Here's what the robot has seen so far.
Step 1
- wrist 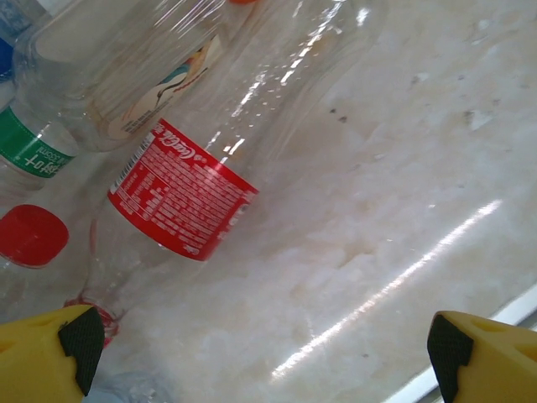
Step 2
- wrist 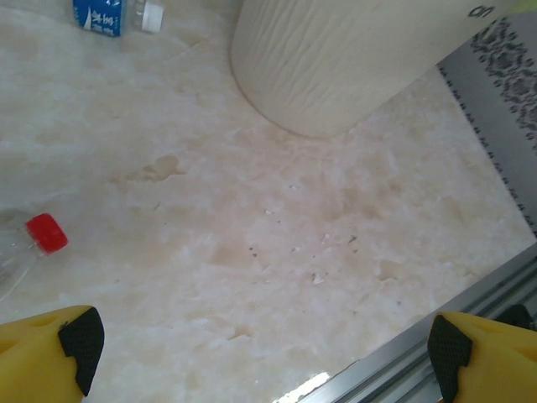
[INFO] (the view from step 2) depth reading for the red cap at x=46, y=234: 25.8 cm.
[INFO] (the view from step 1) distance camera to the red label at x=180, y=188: 14.4 cm.
